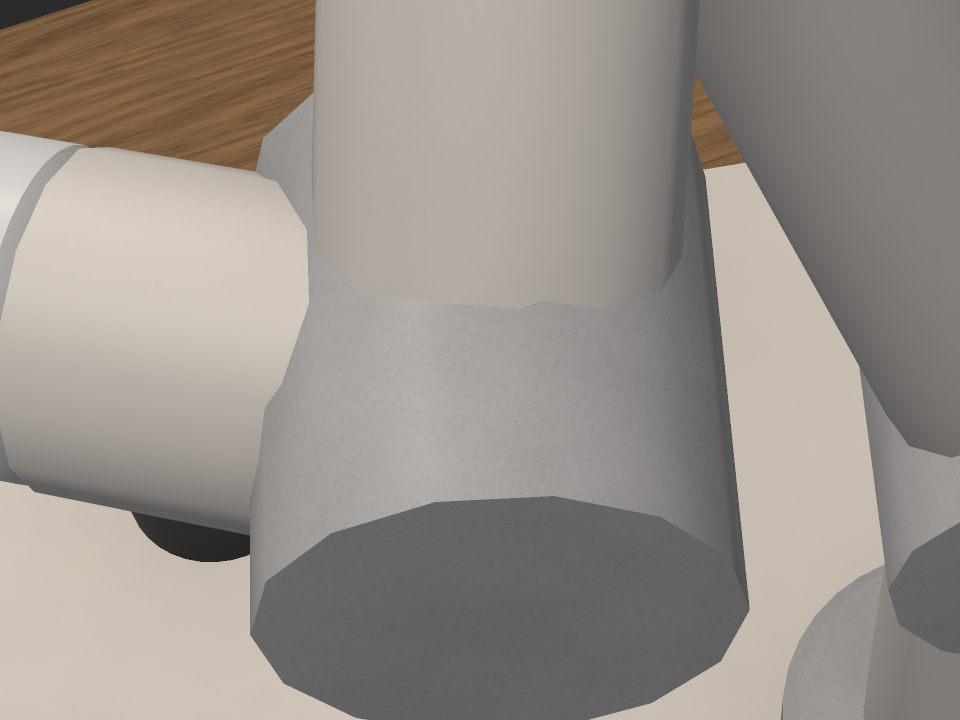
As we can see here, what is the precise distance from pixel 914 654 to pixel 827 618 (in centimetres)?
7.8

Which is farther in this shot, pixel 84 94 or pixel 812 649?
pixel 84 94

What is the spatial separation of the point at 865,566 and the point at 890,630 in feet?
0.383

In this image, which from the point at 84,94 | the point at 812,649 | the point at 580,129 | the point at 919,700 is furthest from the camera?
the point at 84,94

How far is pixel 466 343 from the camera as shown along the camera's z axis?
1.452 ft

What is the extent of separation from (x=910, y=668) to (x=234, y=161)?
0.979ft

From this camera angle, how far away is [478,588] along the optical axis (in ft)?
1.475

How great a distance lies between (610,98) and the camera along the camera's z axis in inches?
17.29

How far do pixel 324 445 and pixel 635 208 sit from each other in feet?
0.186

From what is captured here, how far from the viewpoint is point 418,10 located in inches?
17.09

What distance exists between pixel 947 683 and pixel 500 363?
306mm

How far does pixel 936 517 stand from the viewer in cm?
62.8

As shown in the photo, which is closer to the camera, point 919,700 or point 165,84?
point 919,700

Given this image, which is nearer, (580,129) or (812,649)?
(580,129)

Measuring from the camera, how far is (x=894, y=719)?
2.470ft

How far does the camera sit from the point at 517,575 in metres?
0.447

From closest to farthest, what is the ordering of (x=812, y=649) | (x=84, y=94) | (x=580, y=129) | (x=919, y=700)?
(x=580, y=129) < (x=919, y=700) < (x=812, y=649) < (x=84, y=94)

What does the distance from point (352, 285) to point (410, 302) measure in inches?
0.44

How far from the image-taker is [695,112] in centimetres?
93.4

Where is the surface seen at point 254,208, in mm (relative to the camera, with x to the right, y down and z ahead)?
(-34, -23, 473)

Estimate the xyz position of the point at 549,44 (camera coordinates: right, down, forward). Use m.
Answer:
(0.010, -0.044, 0.433)

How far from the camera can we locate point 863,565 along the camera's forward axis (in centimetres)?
84.5

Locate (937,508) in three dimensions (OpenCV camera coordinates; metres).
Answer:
(0.093, 0.030, 0.629)
